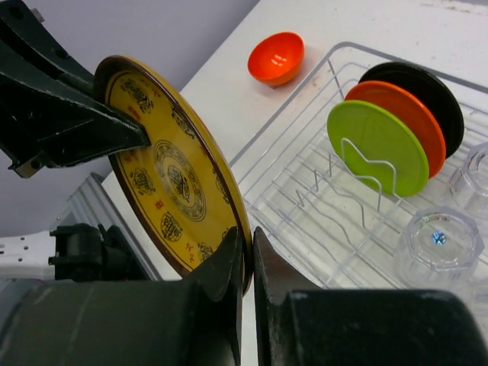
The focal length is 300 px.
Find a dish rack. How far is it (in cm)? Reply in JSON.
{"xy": [338, 229], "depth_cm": 44.2}
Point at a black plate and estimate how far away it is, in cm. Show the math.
Pixel: (409, 76)
Opposite edges: (380, 64), (463, 136)
Size in the image = sqrt((463 - 380)^2 + (136 - 64)^2) = 110 px
Physical size ≈ 12.5 cm
Distance from the camera = focal length * physical size / size in the image = 300 * 12.5 / 110 = 34.1 cm
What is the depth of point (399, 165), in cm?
35.8
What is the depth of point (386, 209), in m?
0.421
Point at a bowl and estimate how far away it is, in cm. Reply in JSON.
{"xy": [275, 60], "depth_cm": 59.5}
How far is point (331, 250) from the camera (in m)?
0.435
